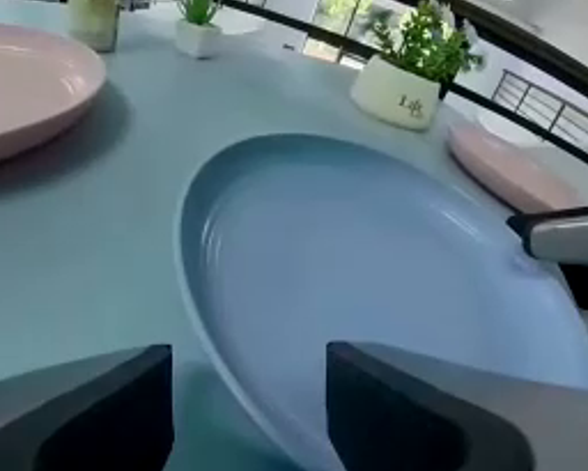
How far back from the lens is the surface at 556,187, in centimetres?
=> 47.4 centimeters.
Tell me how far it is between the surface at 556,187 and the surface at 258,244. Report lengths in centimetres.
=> 51.7 centimeters.
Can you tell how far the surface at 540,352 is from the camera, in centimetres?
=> 18.7 centimeters.
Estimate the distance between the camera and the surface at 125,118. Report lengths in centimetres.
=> 24.6 centimeters.
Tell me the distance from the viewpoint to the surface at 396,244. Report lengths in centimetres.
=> 23.6 centimeters.
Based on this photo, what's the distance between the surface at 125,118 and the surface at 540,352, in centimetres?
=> 33.0 centimeters.
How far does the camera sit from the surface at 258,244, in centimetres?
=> 18.5 centimeters.
